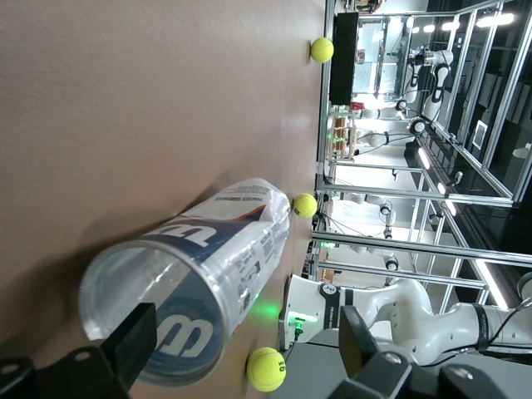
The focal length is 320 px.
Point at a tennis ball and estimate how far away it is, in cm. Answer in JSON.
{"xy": [305, 204], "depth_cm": 87.2}
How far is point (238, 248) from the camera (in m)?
0.178
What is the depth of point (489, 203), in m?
2.034
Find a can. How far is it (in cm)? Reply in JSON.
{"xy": [202, 266], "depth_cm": 14.5}
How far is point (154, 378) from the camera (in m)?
0.159
